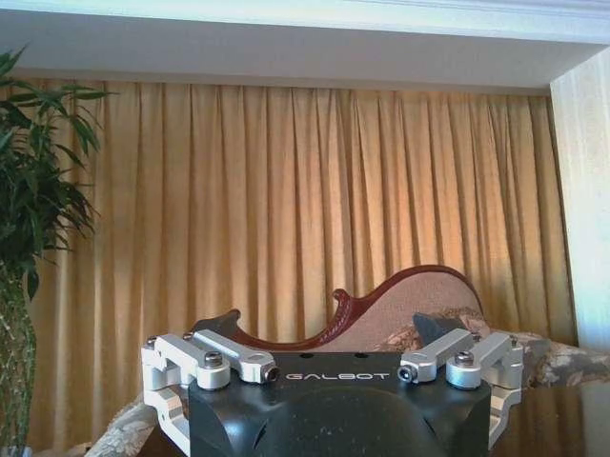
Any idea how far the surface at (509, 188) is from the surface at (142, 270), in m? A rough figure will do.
approximately 2.7 meters
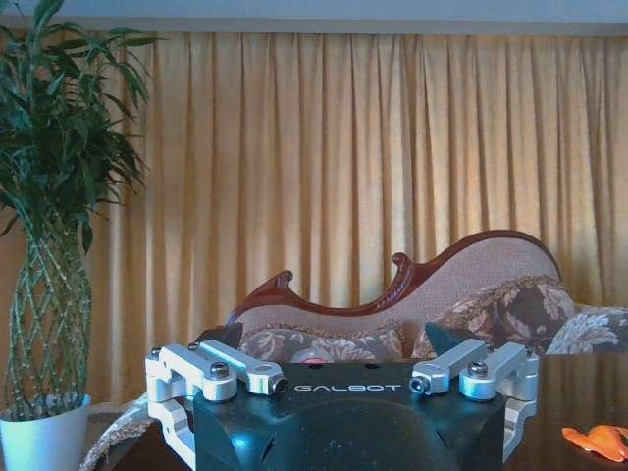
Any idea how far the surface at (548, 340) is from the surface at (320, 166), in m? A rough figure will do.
approximately 1.5 meters
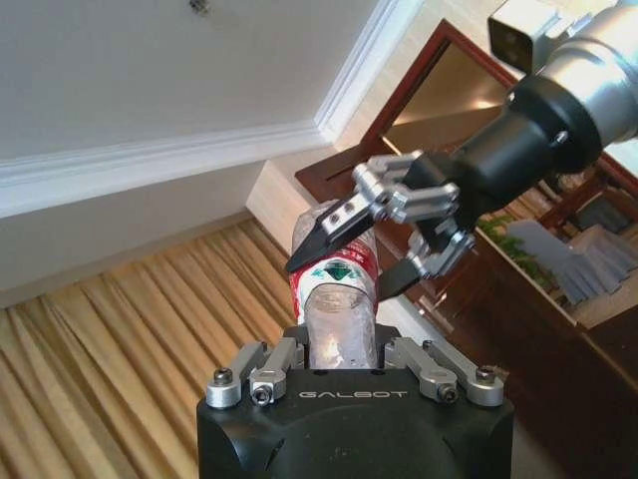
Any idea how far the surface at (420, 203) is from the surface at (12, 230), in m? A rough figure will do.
approximately 1.9 meters
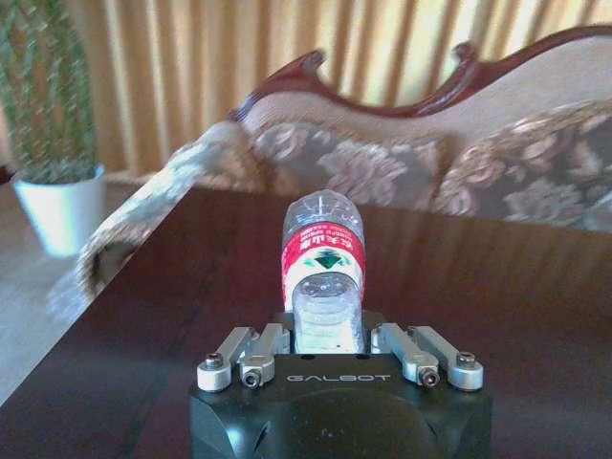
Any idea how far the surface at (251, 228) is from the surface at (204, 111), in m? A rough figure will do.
approximately 1.9 meters
